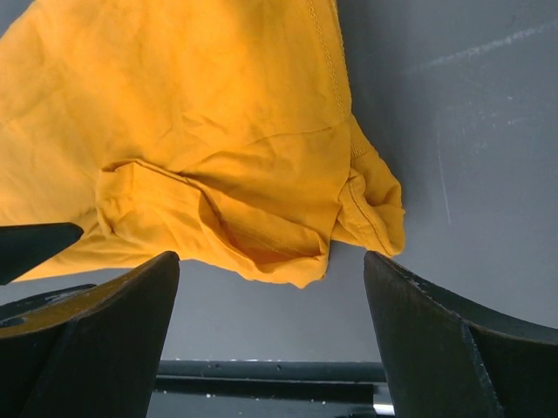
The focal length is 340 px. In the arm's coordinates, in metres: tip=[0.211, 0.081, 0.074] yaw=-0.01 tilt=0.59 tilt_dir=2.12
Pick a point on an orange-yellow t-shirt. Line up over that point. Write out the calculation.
Orange-yellow t-shirt: at (188, 126)
Spot straight below the gripper: (298, 220)
Offset right in the image ≈ -0.065 m
Offset up in the image ≈ 0.047 m
Image right, in the arm's axes = (cos(yaw), sin(yaw)) = (cos(-0.01), sin(-0.01)) = (1.000, -0.010)
Image up, in the arm's axes = (-sin(yaw), cos(yaw)) = (0.010, 1.000)
Move = offset right × image right + offset up × image up = -0.065 × (1.000, -0.010) + 0.047 × (0.010, 1.000) = (-0.065, 0.048) m
New position = tip + move = (0.211, 0.081) + (-0.065, 0.048) = (0.146, 0.129) m
Distance to move = √((-0.065)² + 0.048²) = 0.081 m
Lined up before moving (within 0.02 m)? 0.081 ≥ 0.02, so no
